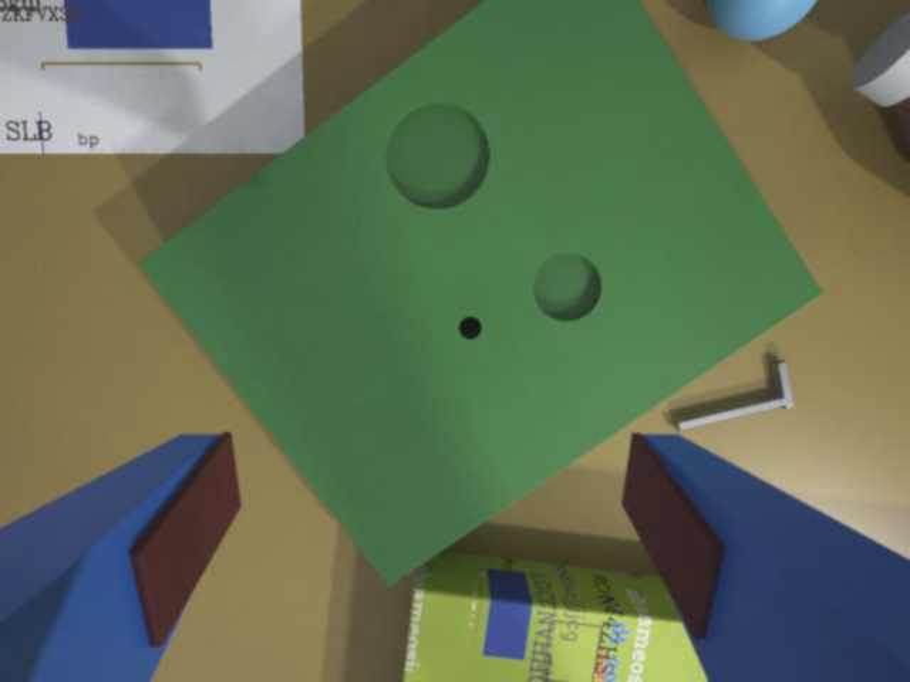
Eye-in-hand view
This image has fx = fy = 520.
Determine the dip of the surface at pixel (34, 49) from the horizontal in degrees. 0 deg.
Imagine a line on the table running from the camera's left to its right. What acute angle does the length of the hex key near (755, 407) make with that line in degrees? 14 deg.
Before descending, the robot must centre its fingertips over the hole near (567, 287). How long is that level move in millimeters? 59 mm.
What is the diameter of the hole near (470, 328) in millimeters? 9 mm.
